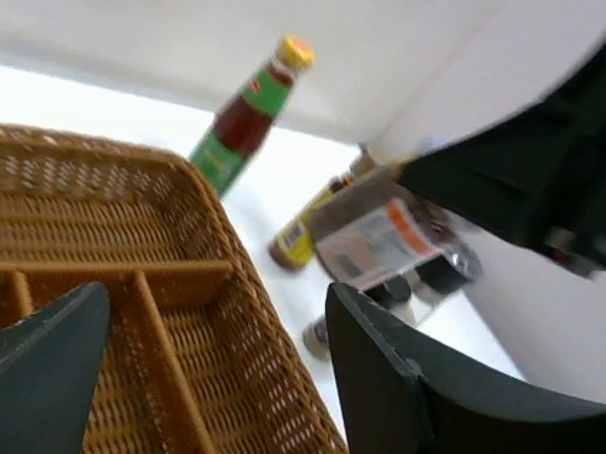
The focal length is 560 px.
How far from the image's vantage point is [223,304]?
0.451 metres

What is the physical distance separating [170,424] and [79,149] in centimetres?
22.3

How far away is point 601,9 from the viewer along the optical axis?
0.769m

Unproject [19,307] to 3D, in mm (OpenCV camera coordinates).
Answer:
(-163, 46, 301)

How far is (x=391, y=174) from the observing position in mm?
313

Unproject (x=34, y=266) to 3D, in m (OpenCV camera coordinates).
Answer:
(-0.163, 0.024, 0.320)

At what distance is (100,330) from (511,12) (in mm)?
862

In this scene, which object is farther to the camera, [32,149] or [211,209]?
[211,209]

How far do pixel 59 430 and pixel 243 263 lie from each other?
34.2cm

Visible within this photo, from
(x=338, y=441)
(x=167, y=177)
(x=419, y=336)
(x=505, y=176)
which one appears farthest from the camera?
(x=167, y=177)

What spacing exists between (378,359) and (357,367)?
1.8 cm

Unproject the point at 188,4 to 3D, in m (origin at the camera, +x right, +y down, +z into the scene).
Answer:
(-0.127, -0.248, 0.610)

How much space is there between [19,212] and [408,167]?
11.48 inches

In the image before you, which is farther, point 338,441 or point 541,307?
point 541,307

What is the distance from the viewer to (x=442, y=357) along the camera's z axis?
94 mm

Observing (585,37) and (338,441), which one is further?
(585,37)

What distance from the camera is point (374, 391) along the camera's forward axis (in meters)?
0.102

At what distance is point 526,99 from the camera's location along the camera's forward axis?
828mm

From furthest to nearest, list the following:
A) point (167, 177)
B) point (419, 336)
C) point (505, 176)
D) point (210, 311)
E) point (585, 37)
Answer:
point (585, 37) → point (167, 177) → point (210, 311) → point (505, 176) → point (419, 336)

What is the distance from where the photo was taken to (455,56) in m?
0.905

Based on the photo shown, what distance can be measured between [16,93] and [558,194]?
1.557ft

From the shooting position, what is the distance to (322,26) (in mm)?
730

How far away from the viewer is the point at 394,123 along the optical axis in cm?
98.0
